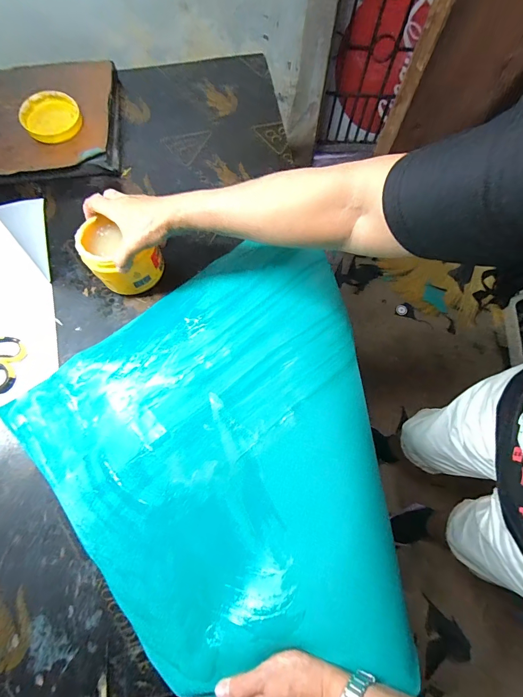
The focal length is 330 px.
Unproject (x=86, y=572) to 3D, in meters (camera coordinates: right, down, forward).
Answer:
(-0.206, 0.263, 0.390)

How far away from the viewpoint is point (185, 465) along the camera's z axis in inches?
16.77

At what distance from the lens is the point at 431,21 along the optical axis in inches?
27.01

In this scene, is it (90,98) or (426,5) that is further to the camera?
(426,5)

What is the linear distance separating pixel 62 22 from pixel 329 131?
3.569ft

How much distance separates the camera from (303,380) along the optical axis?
0.46m

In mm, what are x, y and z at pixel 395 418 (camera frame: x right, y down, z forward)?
(465, 244, 1148)

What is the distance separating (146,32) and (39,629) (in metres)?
1.45

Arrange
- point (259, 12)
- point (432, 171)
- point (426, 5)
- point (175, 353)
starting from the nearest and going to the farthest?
point (432, 171)
point (175, 353)
point (259, 12)
point (426, 5)

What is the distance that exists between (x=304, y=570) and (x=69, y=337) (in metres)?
0.44

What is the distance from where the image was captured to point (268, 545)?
0.39 metres

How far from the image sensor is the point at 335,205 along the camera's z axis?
320 millimetres

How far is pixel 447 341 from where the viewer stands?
1253mm

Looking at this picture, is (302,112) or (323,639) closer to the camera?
(323,639)

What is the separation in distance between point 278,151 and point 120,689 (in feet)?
2.56

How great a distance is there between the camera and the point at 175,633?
367 millimetres

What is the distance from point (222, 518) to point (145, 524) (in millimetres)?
94

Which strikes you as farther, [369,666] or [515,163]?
[369,666]

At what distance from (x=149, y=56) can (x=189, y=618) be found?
56.24 inches

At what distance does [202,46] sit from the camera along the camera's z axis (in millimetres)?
1047

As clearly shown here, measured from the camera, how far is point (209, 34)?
3.298 ft

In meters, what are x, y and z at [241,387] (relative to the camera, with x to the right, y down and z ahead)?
(-0.028, 0.054, 0.459)

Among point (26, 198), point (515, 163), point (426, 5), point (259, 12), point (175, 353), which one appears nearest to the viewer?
point (515, 163)
